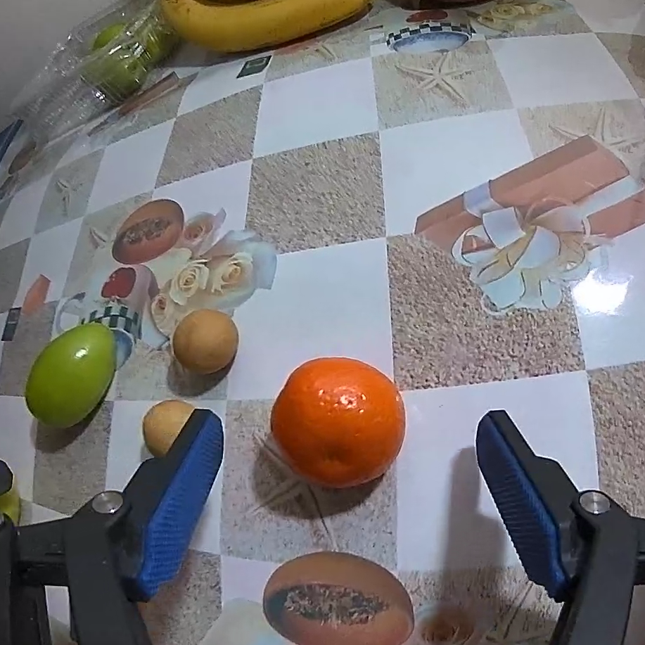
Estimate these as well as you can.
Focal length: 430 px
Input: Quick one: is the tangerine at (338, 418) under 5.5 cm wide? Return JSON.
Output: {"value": true}
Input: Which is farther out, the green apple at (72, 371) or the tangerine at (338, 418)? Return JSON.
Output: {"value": "green apple"}
